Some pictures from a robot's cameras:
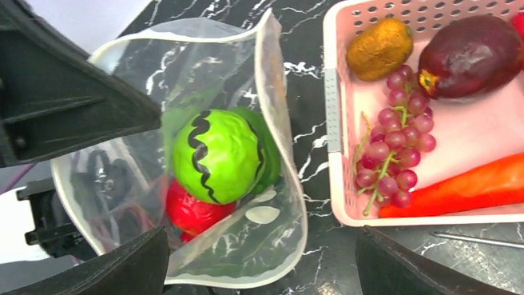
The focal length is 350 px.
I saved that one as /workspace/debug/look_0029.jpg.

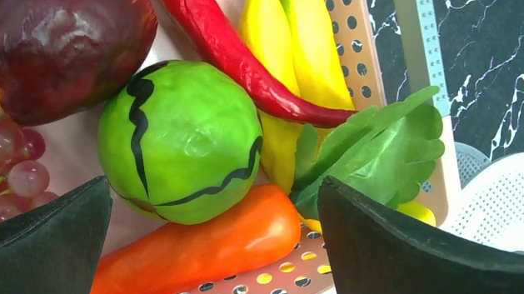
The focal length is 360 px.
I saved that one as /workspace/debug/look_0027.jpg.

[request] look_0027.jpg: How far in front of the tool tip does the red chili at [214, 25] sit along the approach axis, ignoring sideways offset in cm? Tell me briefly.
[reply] 8.3 cm forward.
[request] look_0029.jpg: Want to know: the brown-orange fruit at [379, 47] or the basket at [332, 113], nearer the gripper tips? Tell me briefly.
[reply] Pretty sure it's the basket.
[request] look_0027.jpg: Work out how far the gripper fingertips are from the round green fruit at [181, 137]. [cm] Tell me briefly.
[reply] Looks like 2.3 cm.
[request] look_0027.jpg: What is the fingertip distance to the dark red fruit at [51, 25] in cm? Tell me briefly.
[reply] About 8.6 cm.
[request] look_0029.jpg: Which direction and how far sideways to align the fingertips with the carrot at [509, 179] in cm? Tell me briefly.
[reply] It comes to 20.6 cm right.
